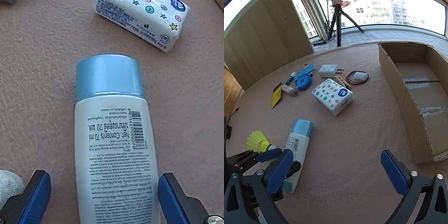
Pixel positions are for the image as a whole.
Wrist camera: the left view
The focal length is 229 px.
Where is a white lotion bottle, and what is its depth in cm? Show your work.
Position in the image: (116, 181)
Edge pixels: (76, 175), (157, 169)
Apparent span = sqrt((157 - 76)**2 + (175 - 169)**2) = 81 px
Physical span ~ 4.4 cm
Depth = focal length * physical span / apparent span = 229 * 4.4 / 81 = 12.4 cm
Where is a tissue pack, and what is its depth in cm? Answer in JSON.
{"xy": [140, 15], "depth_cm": 16.7}
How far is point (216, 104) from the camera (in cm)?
18.3
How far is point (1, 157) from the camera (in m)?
0.132
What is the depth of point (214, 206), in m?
0.149
